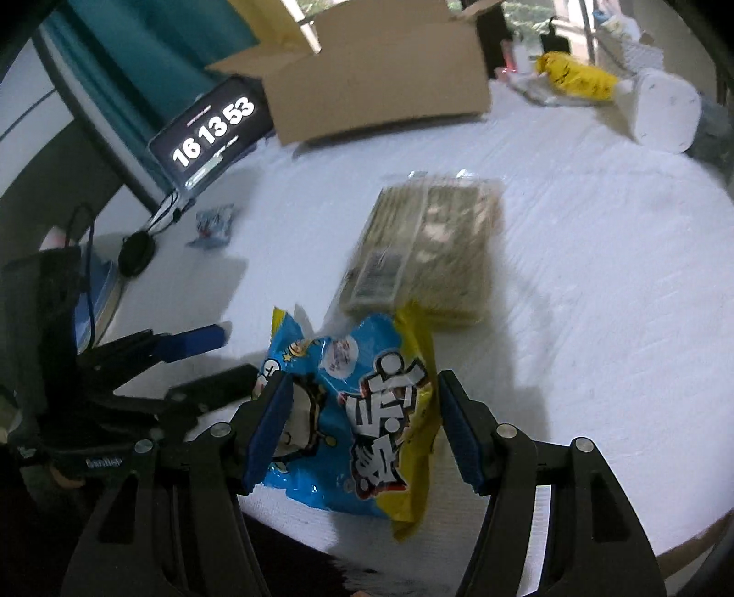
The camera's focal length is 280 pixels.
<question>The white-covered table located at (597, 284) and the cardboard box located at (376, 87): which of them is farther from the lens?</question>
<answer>My answer is the cardboard box.</answer>
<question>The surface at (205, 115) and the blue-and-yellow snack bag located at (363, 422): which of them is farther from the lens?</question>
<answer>My answer is the surface at (205, 115).</answer>
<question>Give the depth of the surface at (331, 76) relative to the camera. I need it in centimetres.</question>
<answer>About 24.6 cm from the camera.</answer>
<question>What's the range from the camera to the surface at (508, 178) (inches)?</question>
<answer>It's about 7.5 in away.</answer>
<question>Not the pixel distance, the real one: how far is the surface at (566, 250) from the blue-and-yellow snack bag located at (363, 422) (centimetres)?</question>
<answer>Looks like 15.1 cm.</answer>
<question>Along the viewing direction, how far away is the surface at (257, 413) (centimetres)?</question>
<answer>Maybe 8.3 cm.</answer>
